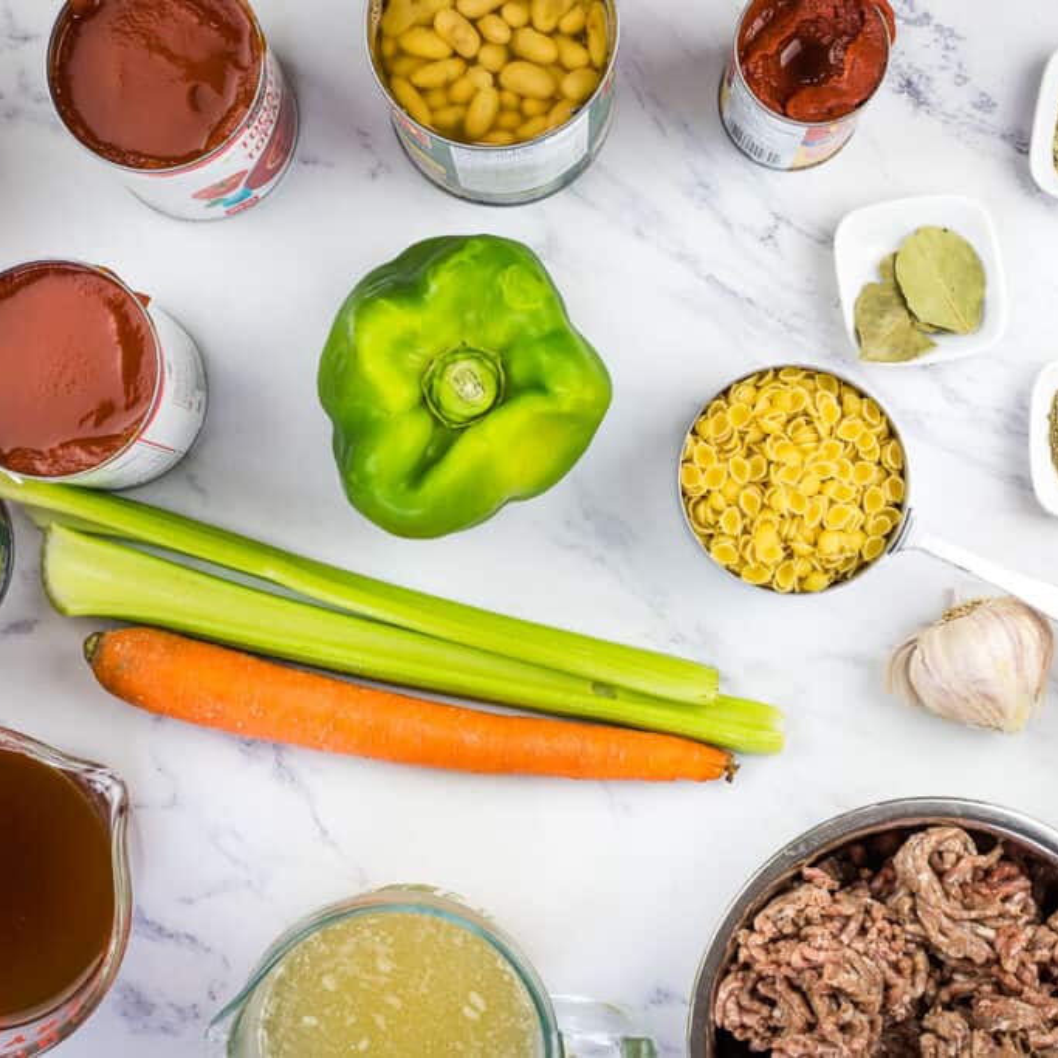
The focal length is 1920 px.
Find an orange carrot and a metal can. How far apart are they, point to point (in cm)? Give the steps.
Orange carrot: at (374, 714), depth ≈ 65.2 cm
Metal can: at (160, 414), depth ≈ 60.7 cm
Gap across the image ≈ 11.8 cm
Depth gap = 65.2 − 60.7 = 4.5 cm
Straight-line distance = √(gap across the image² + depth gap²) = √(11.8² + 4.5²) = 12.6 cm
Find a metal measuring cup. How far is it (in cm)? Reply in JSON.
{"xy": [1029, 587], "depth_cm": 64.0}
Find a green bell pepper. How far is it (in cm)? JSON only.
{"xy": [459, 384], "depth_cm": 60.2}
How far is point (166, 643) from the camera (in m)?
0.647
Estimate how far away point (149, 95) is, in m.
0.606
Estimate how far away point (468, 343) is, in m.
0.612
